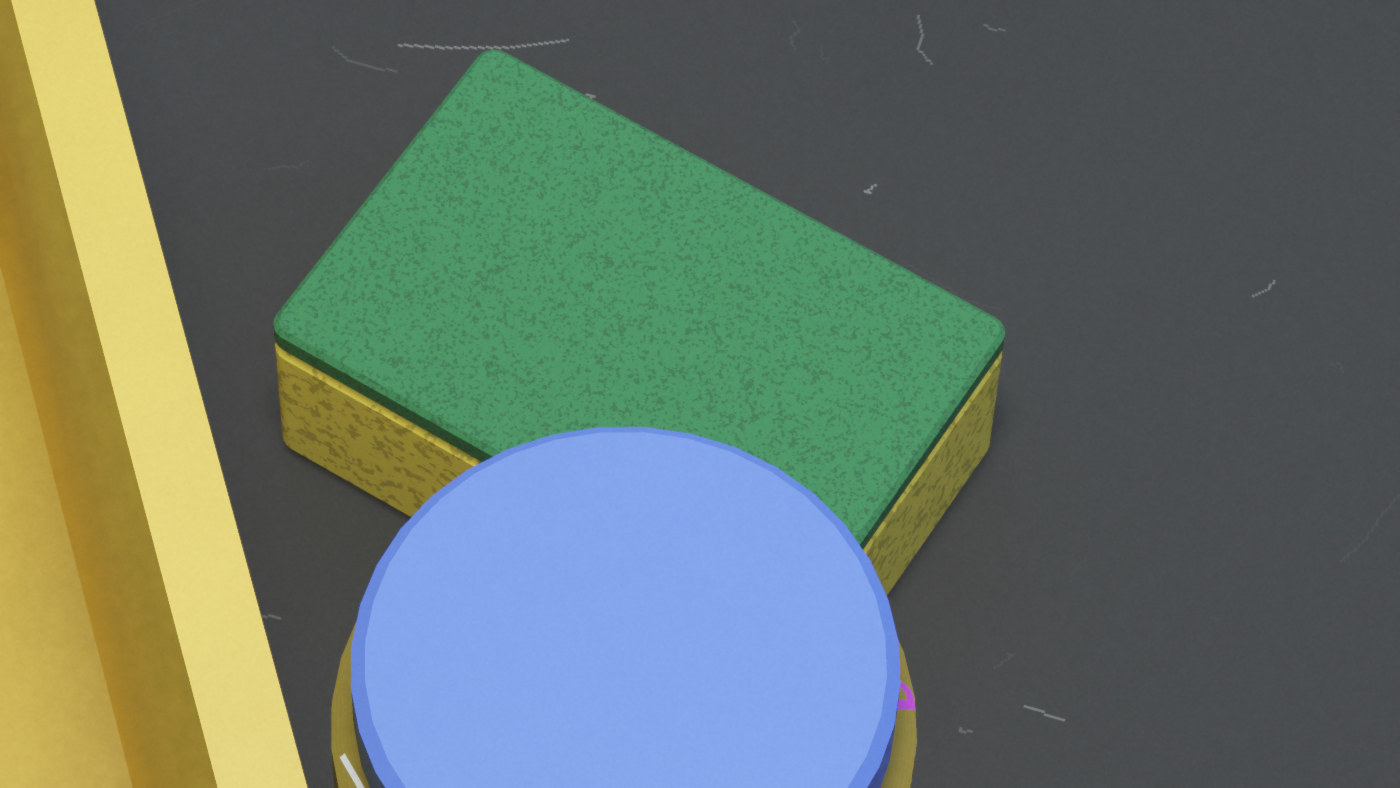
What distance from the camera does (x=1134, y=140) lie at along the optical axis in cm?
101.4

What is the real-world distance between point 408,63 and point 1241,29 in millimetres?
152

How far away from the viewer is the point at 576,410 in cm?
93.6

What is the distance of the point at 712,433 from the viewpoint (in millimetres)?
934

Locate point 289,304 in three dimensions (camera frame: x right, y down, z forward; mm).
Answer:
(-69, -15, 945)

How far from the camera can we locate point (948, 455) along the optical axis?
95.2 cm

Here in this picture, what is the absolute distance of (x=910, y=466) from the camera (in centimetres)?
93.2

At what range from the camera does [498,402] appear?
3.071 feet

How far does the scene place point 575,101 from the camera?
3.171ft

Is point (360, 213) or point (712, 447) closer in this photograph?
point (712, 447)

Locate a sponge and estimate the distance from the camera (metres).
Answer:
(623, 319), 0.945 metres

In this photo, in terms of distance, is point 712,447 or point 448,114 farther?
point 448,114

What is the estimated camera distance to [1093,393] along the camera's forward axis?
987 mm

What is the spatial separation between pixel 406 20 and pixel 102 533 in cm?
20.3

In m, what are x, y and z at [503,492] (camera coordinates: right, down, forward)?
(-0.028, 0.014, 0.805)

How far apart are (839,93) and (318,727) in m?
0.158

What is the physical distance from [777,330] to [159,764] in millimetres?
160

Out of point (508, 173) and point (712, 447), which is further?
point (508, 173)
